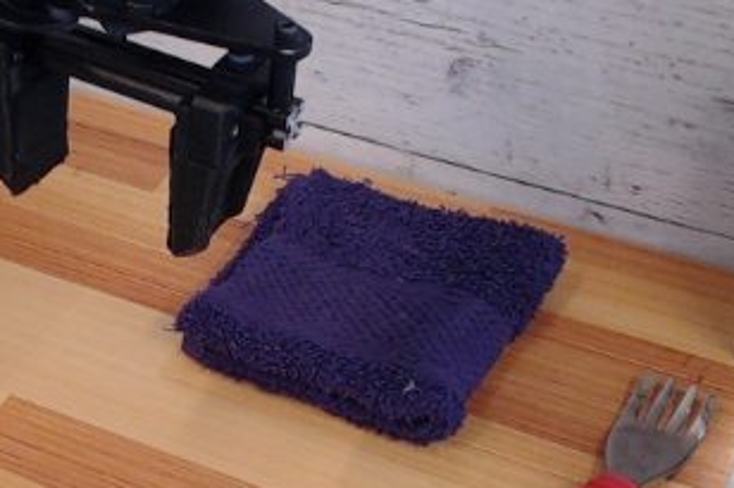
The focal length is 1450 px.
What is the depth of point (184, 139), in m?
0.357
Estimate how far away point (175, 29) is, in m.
0.345
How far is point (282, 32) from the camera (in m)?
0.342
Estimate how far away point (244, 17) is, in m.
0.347
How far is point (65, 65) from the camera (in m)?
0.376
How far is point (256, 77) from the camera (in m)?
0.351
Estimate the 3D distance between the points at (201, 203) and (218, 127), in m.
0.024
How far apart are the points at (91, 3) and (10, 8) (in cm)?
3.4
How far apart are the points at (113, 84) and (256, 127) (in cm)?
4.2
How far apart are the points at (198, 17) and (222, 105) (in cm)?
2.2
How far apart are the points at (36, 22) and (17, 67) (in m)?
0.013
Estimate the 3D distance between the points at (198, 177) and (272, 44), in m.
0.040
